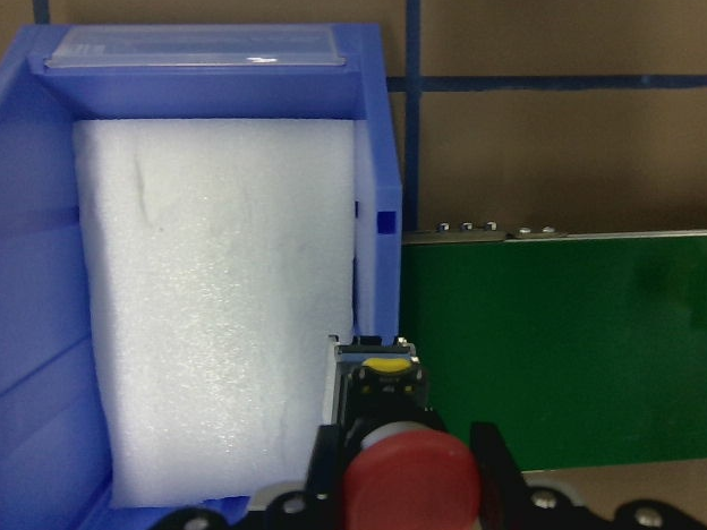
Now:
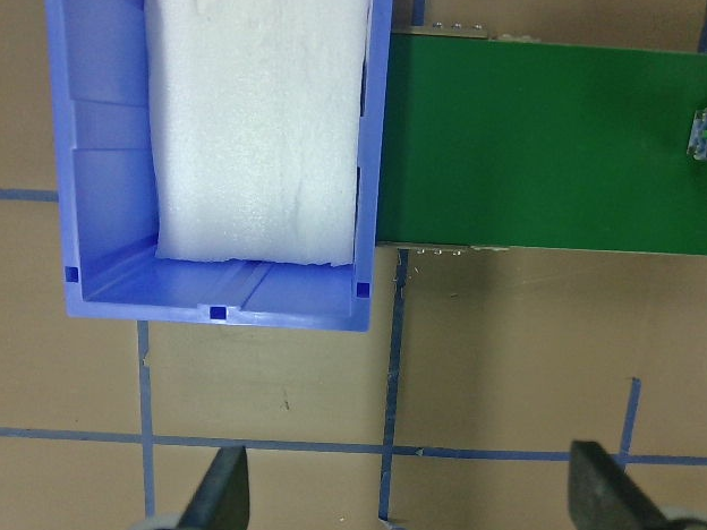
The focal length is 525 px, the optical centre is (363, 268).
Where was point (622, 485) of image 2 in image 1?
on the gripper
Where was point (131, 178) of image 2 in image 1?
[74, 435]
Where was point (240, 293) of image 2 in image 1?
out of view
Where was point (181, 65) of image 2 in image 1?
[130, 284]
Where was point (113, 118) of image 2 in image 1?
[45, 381]
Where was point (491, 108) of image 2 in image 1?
[511, 319]
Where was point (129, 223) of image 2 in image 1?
[74, 492]
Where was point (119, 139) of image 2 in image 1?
[54, 402]
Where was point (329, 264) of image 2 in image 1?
hidden
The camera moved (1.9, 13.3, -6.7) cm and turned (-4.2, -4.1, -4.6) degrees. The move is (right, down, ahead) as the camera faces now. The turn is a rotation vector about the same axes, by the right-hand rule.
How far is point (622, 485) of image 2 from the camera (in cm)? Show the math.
Same point in image 1: it moves with the camera, so can't triangulate
Depth by eye ≈ 11.9 cm
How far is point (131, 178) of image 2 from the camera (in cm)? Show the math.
Same point in image 1: (74, 435)
Lens distortion: small
Corrected for the turn = (74, 435) rotated by (4.2, 4.1, 4.6) degrees = (116, 368)
Parallax in y = 368 - 178 = 190 px
Pixels from centre = 368 - 268 = 100 px
Depth = (focal length · move down - pixels from centre · move ahead) / parallax = (525 · 13.3 - 100 · (-6.7)) / 190 = (6982.5 - (-670)) / 190 = 7652.5 / 190 = 40.3 cm
